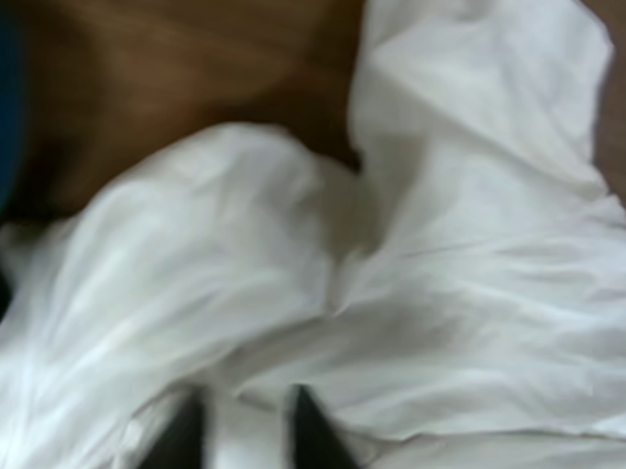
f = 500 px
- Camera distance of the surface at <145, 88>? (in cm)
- ~16.8 cm
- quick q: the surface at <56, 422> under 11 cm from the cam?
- no
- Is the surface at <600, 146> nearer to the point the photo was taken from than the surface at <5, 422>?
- no
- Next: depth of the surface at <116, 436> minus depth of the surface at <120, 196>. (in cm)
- ~4.8 cm
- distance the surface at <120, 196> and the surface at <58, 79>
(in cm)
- ~4.4 cm
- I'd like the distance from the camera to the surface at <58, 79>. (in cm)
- ~15.4 cm
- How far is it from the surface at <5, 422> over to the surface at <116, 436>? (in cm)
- ~4.6 cm
